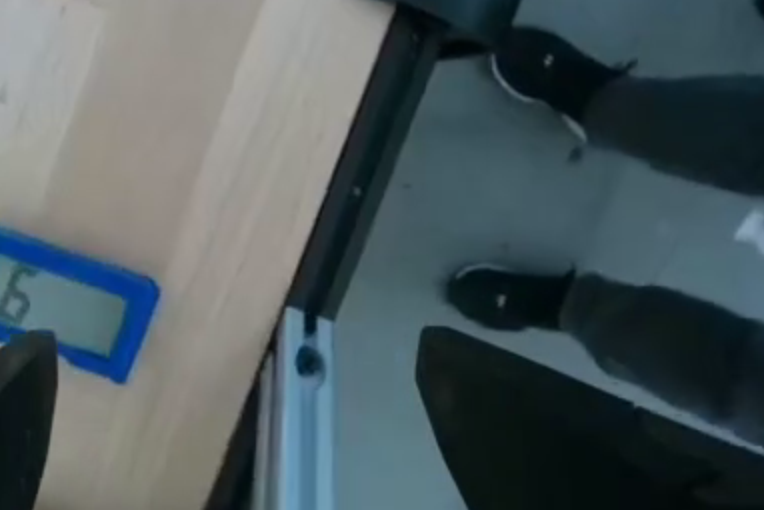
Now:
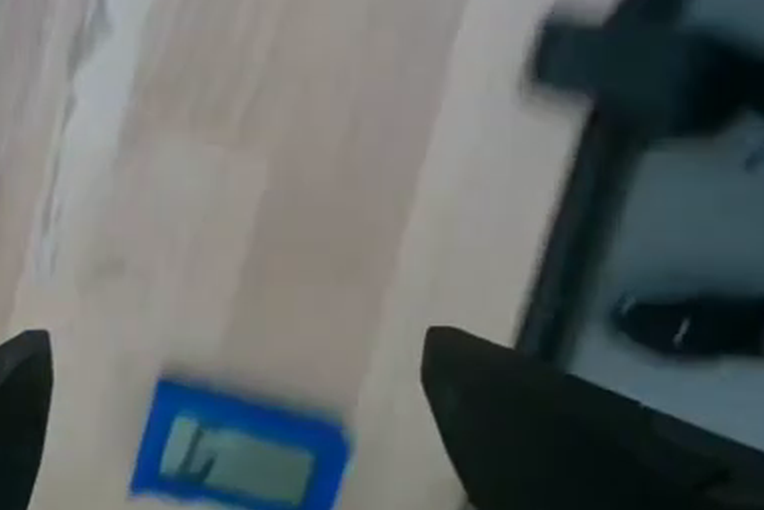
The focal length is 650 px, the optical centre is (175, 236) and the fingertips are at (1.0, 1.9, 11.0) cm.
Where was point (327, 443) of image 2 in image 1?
[137, 298]
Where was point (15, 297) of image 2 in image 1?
out of view
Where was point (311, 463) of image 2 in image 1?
[121, 316]
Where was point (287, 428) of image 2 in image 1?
[100, 281]
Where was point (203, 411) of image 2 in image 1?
[20, 257]
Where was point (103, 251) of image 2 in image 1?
out of view
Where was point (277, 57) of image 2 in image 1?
out of view
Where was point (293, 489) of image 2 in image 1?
[103, 339]
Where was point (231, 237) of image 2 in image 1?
[63, 89]
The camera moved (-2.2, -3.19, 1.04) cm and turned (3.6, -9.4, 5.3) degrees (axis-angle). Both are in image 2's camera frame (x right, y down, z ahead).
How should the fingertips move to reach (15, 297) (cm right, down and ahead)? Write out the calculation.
In image 1: out of view, so can't triangulate
Depth ~ 20.8 cm
Right of the camera = (x - centre x) * depth / focal length = (15 - 175) * 20.8 / 650 = -5.1 cm
Down from the camera = (y - centre y) * depth / focal length = (297 - 236) * 20.8 / 650 = 2.0 cm
From the fingertips = (right, down, depth) - fingertips = (-5.1, 2.0, 20.8) - (1.0, 1.9, 11.0) = (-6.1, 0.1, 9.8) cm
Between the fingers? no
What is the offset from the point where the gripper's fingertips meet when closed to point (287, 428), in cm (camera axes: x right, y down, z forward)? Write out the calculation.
In image 1: (100, 281)
Lens distortion: small
Without the rotation = (100, 281) rotated by (-3.6, 9.4, -5.3) degrees = (213, 324)
Disparity in y = 324 - 428 = -104 px
Pixels from centre = 324 - 236 = 88 px
Depth = (focal length * move down - pixels from centre * move ahead) / disparity = (650 * (-3.19) - 88 * 1.04) / (-104) = (-2073.5 - 91.52) / (-104) = -2165.02 / (-104) = 20.8 cm
Right of the camera = (x - centre x) * depth / focal length = (287 - 175) * 20.8 / 650 = 3.6 cm
Down from the camera = (y - centre y) * depth / focal length = (428 - 236) * 20.8 / 650 = 6.1 cm
From the fingertips = (right, down, depth) - fingertips = (3.6, 6.1, 20.8) - (1.0, 1.9, 11.0) = (2.6, 4.2, 9.8) cm
Between the fingers? no
